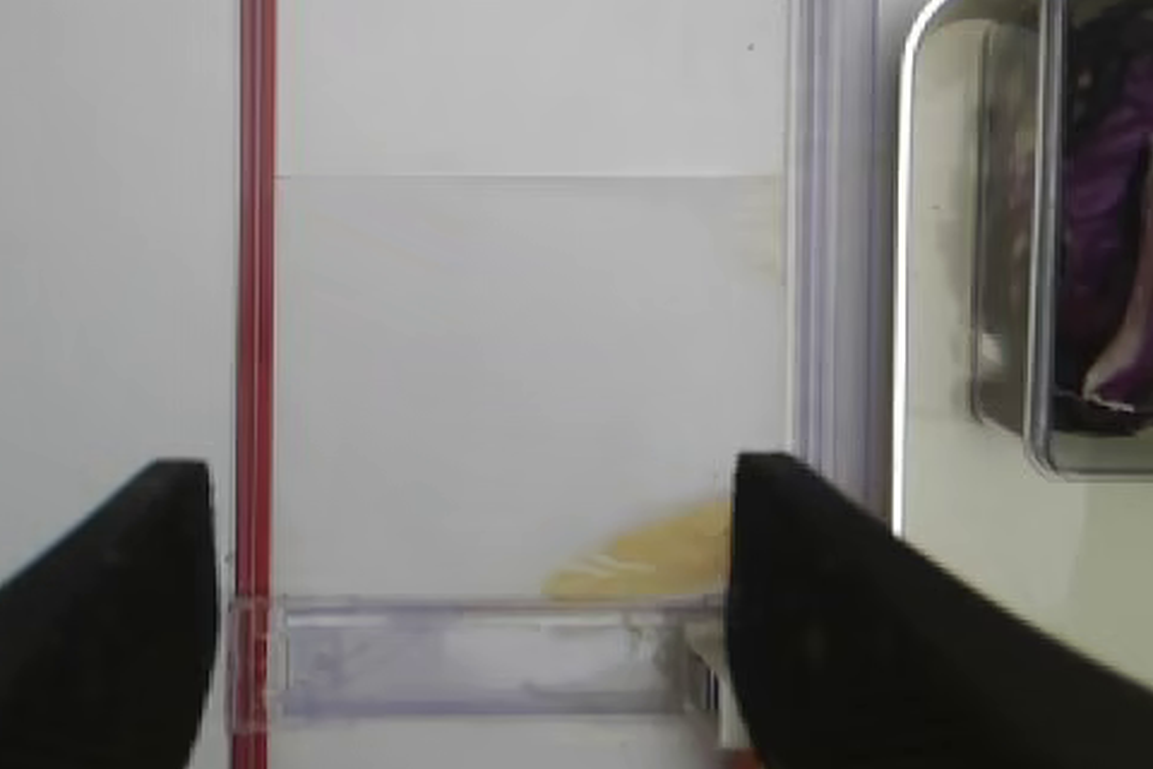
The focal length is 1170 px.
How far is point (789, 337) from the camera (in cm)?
35.2
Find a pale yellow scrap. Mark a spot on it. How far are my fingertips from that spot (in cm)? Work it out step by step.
Where the fingertips would meet: at (475, 540), depth: about 12.1 cm
Pale yellow scrap: at (656, 553), depth: about 35.3 cm
Forward = object depth - fingertip depth = 35.3 - 12.1 = 23.2 cm
Right of the fingertips: about 5.6 cm
Down from the fingertips: about 5.7 cm
Distance = sqrt(forward^2 + right^2 + down^2) = sqrt(23.2^2 + 5.6^2 + 5.7^2) = 24.5 cm
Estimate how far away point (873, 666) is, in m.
0.084
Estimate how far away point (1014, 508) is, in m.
0.354
